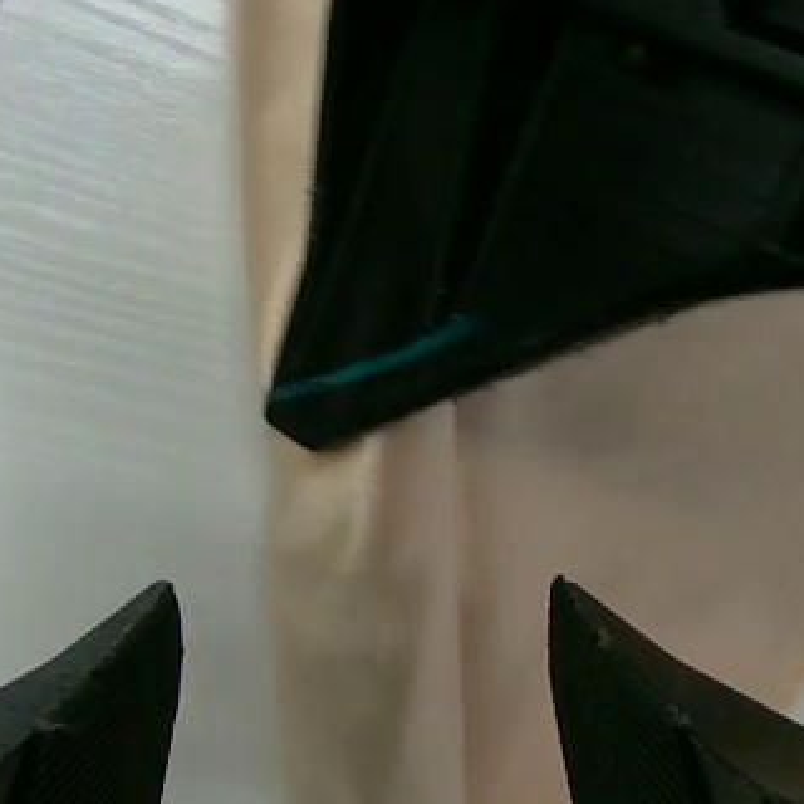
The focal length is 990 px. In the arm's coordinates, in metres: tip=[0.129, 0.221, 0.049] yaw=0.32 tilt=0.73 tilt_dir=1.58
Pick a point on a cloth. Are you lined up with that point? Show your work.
Cloth: pixel (737, 468)
Where the gripper would land, going straight down: (324, 560)
Error right in the image ≈ 0.095 m
Error up in the image ≈ 0.008 m
Image right, in the arm's axes = (cos(yaw), sin(yaw)) = (cos(0.32), sin(0.32)) = (0.949, 0.315)
Image up, in the arm's axes = (-sin(yaw), cos(yaw)) = (-0.315, 0.949)
Move = error right · image right + error up · image up = 0.095 · (0.949, 0.315) + 0.008 · (-0.315, 0.949) = (0.088, 0.038) m
Target = tip + move = (0.129, 0.221) + (0.088, 0.038) = (0.217, 0.259) m
Distance to move = √(0.088² + 0.038²) = 0.096 m
Lined up (within 0.02 m)? 0.096 ≥ 0.02, so no
